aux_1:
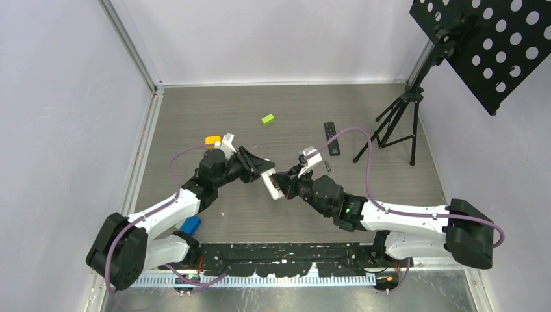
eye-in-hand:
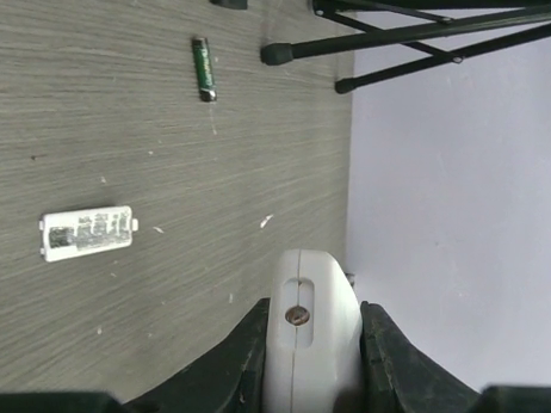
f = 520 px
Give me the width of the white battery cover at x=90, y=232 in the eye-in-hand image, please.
About 2.5 cm.
